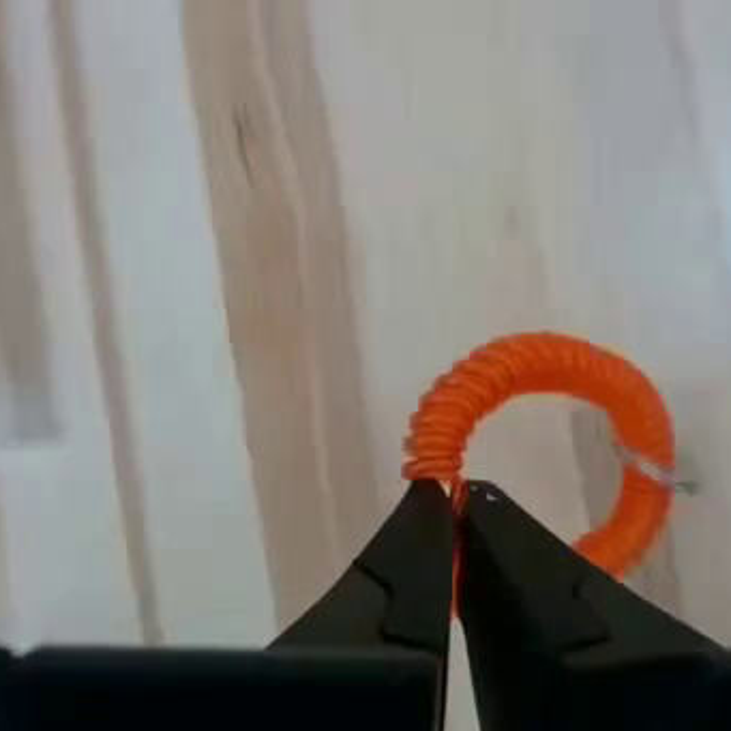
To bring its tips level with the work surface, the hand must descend 78 millimeters.
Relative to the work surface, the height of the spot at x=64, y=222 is 0 millimeters.
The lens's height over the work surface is 187 millimeters.
